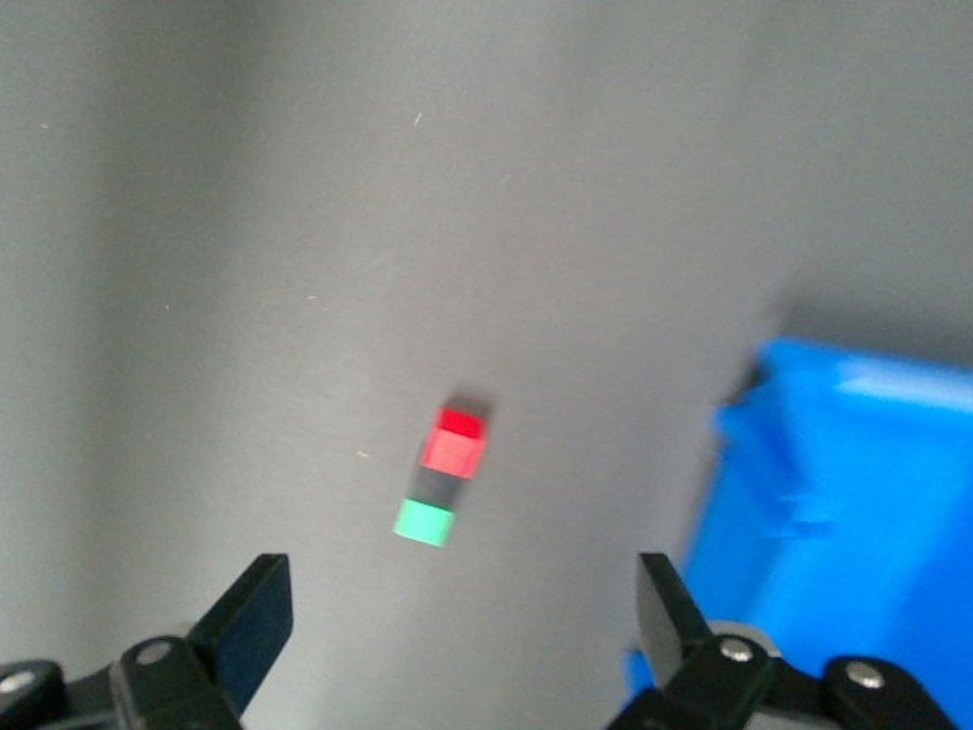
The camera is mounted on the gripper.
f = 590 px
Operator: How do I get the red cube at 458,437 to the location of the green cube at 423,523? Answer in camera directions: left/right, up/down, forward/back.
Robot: left by 3.1 cm, then down by 7.7 cm, then forward by 3.6 cm
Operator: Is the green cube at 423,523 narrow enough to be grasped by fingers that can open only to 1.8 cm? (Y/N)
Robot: N
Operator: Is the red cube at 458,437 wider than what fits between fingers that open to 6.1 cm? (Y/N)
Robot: N
